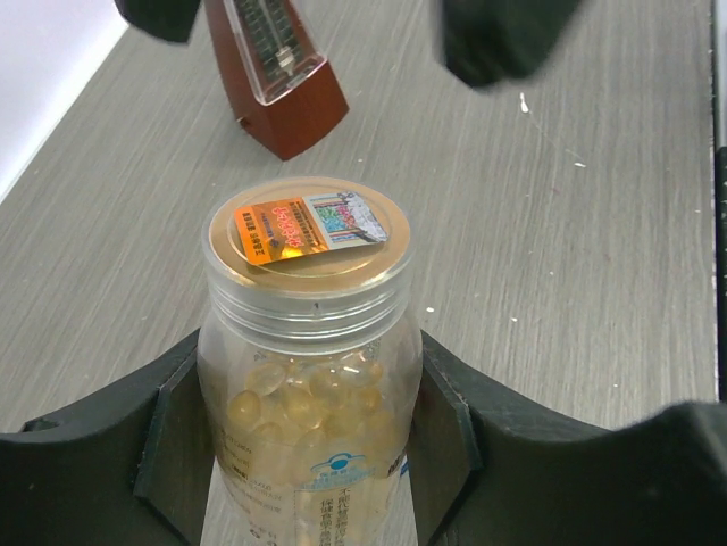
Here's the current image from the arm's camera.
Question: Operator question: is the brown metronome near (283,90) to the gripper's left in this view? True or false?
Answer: True

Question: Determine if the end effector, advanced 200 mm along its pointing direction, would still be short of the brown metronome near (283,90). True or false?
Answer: True

